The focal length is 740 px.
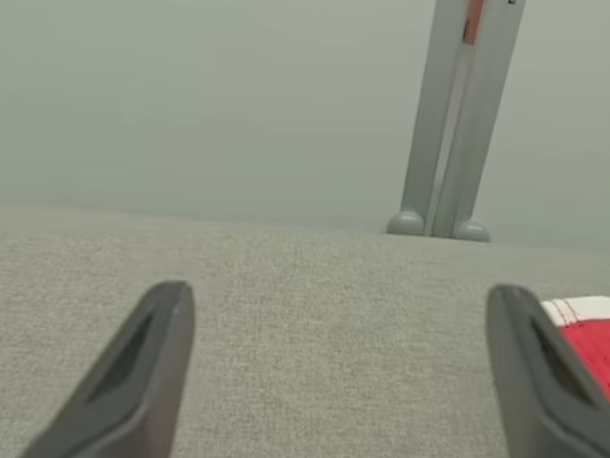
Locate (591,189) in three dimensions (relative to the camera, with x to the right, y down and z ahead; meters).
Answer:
(0.308, -0.043, 0.782)

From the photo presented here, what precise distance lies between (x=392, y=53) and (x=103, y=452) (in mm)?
684

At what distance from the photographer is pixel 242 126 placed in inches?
29.42

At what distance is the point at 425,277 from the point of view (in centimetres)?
41.2

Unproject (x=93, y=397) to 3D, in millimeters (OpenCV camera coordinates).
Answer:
(-24, 19, 84)

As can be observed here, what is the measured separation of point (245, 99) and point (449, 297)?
0.406m

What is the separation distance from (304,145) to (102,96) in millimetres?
206

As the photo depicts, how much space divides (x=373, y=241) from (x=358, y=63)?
0.318m

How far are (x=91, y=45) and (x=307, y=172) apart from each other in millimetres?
244

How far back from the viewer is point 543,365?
9.3 cm

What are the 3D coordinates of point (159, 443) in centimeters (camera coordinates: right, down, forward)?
(-1.7, 2.6, 8.6)

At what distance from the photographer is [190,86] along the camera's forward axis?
727mm

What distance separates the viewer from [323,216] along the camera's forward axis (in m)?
0.793

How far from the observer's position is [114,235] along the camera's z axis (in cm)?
42.1

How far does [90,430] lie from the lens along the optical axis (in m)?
0.077

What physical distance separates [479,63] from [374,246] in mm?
348

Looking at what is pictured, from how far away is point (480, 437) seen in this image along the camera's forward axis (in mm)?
287

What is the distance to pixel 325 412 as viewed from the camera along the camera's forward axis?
294 millimetres
